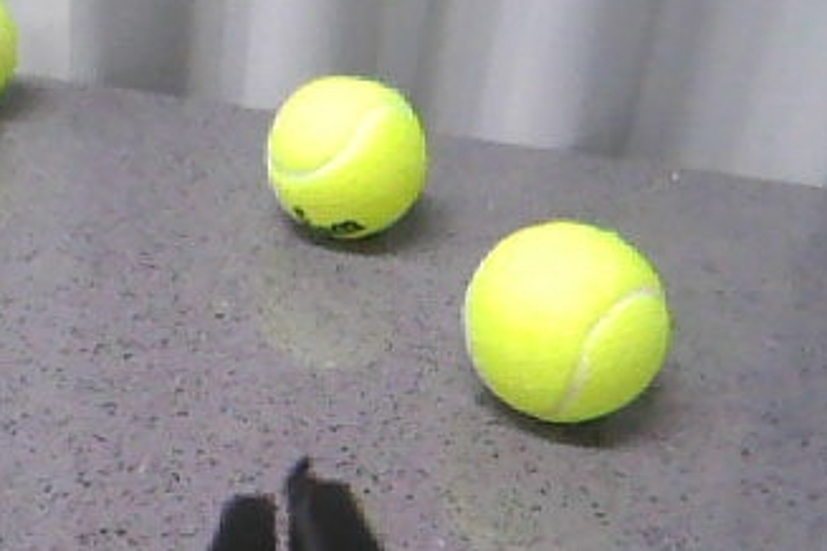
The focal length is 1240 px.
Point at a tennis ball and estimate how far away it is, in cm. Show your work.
Pixel: (565, 314)
Opposite edges: (464, 322), (668, 322)
Size in the image = 668 − 464 = 204 px
True size ≈ 6.5 cm
Distance from the camera = focal length × true size / size in the image = 1240 × 6.5 / 204 = 39.5 cm
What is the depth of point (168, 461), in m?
0.39
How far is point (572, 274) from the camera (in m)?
0.40
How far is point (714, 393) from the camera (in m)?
0.45
